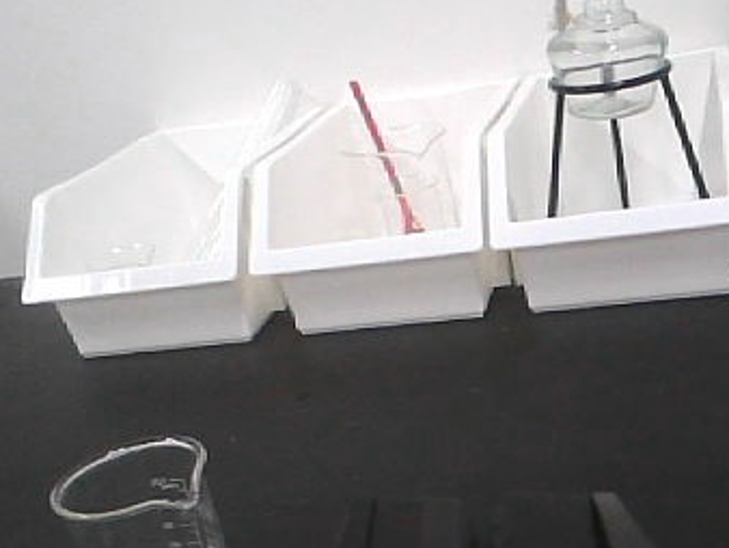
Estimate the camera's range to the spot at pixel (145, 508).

39.2cm

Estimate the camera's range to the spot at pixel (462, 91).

83.3cm

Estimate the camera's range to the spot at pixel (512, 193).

64.6cm

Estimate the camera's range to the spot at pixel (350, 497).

50.5cm

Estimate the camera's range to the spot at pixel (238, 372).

67.8cm

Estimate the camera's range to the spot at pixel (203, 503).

40.8cm

